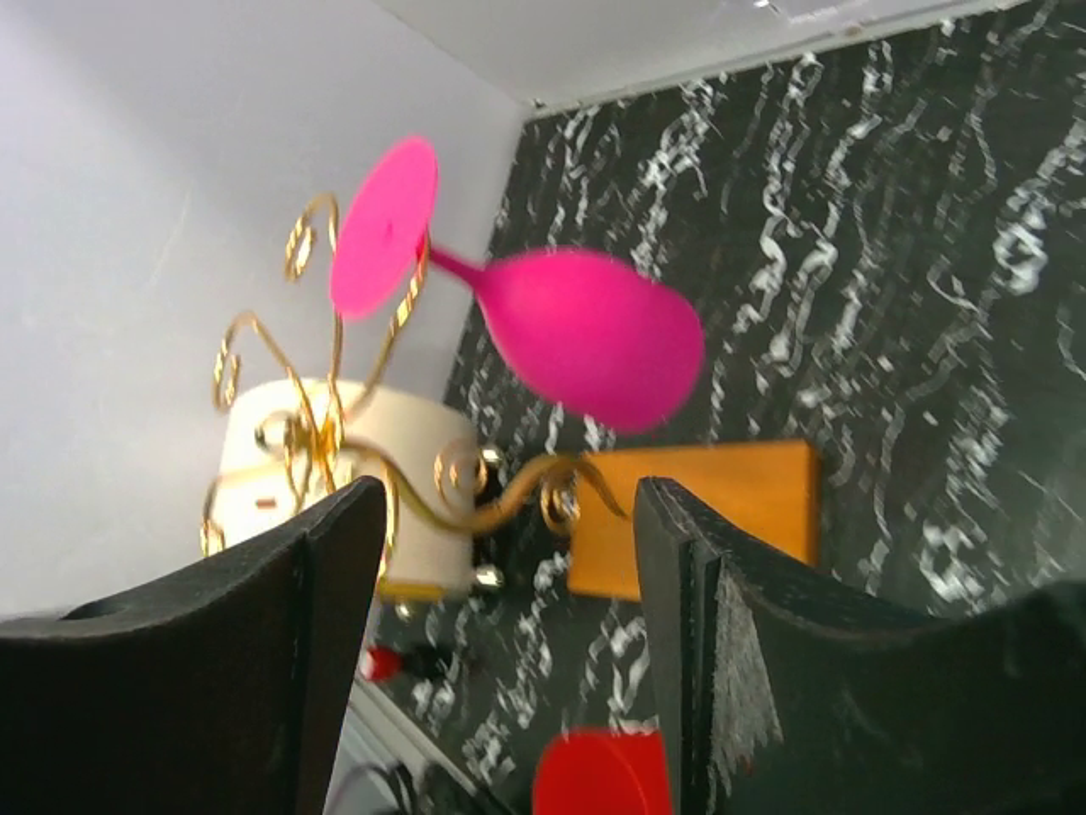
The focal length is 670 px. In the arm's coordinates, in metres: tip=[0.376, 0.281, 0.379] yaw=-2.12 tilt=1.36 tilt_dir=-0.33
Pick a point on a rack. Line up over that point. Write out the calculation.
Rack: pixel (340, 447)
Spot straight below the gripper: (966, 603)
Error right in the image ~ -0.177 m
Error up in the image ~ 0.067 m
Image right, in the arm's axes = (cos(yaw), sin(yaw)) = (cos(-2.12), sin(-2.12)) = (-0.522, -0.853)
Image up, in the arm's axes = (-sin(yaw), cos(yaw)) = (0.853, -0.522)
Move = error right * image right + error up * image up = -0.177 * (-0.522, -0.853) + 0.067 * (0.853, -0.522) = (0.150, 0.116) m
Target = tip + move = (0.376, 0.281) + (0.150, 0.116) = (0.526, 0.397) m
Distance to move = sqrt(0.150**2 + 0.116**2) = 0.190 m
Lined up before moving (within 0.02 m)? 0.190 >= 0.02, so no
